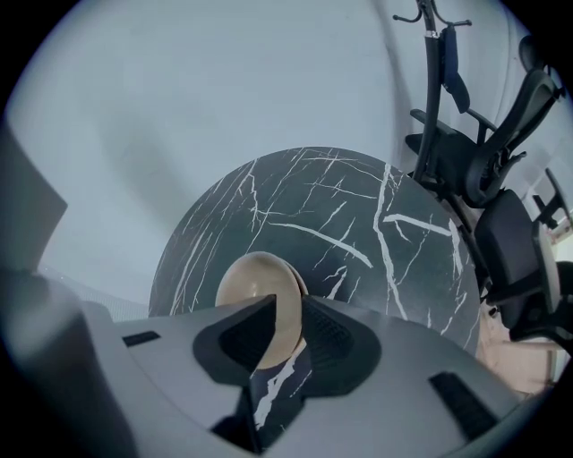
How much farther away does the spot at (289, 179) sit than the marble table @ (358, 207)? Tell me briefly.
My estimate is 0.098 m.
Which of the spot at (246, 122) and the spot at (391, 235) is at the greater distance from the camera? Tell me briefly.
That's the spot at (246, 122).
does the spot at (385, 189) exceed 0.28 m in distance from the camera
Write 1 for yes and 0 for no.
0
Depth order question: does the spot at (194, 239) come after the spot at (209, 271) going away from the camera? Write 1 for yes and 0 for no.
1
